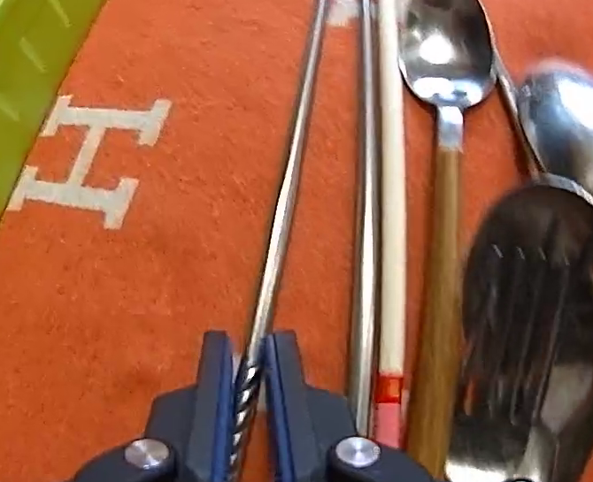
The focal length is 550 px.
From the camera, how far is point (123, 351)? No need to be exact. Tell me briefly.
The camera depth at point (123, 351) is 14 centimeters.
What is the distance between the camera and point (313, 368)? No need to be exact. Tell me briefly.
The distance between the lens and point (313, 368) is 13 centimeters.
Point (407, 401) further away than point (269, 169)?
No.
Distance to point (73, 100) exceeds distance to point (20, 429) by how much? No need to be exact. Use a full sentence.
The offset in depth of point (73, 100) relative to point (20, 429) is 4 centimeters.
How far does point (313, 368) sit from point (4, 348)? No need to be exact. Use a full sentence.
The vector from point (4, 348) to point (313, 368) has a length of 9 centimeters.
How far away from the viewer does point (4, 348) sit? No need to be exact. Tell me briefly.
Point (4, 348) is at a depth of 14 centimeters.
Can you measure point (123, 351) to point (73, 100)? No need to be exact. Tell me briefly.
As the crow flies, point (123, 351) to point (73, 100) is 9 centimeters.
